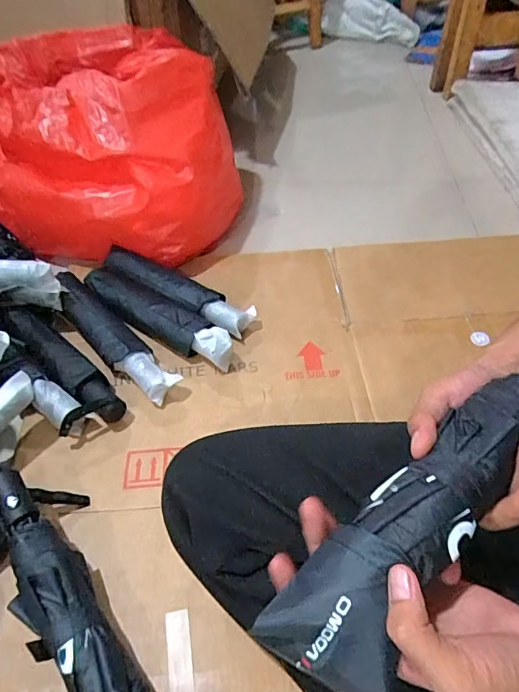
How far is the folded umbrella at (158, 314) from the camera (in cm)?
71.9
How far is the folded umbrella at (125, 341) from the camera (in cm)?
70.6
